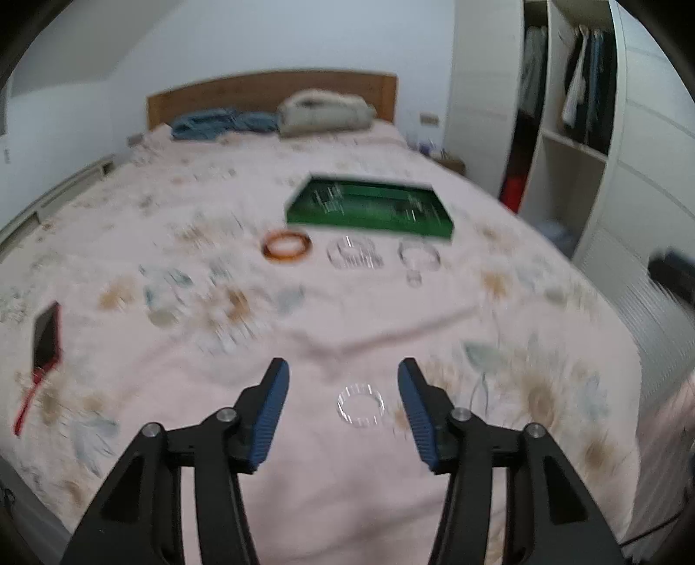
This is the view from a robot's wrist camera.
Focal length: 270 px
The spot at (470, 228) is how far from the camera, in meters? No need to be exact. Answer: 0.49 meters
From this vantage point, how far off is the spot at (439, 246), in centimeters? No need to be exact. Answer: 43 centimeters
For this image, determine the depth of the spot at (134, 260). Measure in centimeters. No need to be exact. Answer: 35 centimeters
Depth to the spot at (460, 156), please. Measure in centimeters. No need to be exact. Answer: 170 centimeters
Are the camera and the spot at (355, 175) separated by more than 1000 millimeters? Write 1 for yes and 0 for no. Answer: 0
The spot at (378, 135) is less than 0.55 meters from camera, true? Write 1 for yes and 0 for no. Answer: 0
